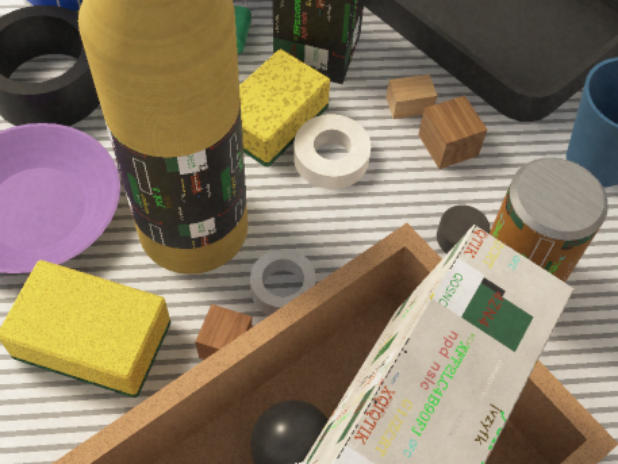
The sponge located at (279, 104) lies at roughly 68.8 cm from the camera.
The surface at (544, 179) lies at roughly 55.5 cm from the camera.
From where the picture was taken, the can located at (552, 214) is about 54.1 cm away.
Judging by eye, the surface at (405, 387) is 38.1 cm from the camera.
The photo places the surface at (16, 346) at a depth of 57.8 cm.
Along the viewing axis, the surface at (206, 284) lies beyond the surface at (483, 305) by 24.2 cm.
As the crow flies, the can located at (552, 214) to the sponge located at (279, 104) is 25.4 cm.
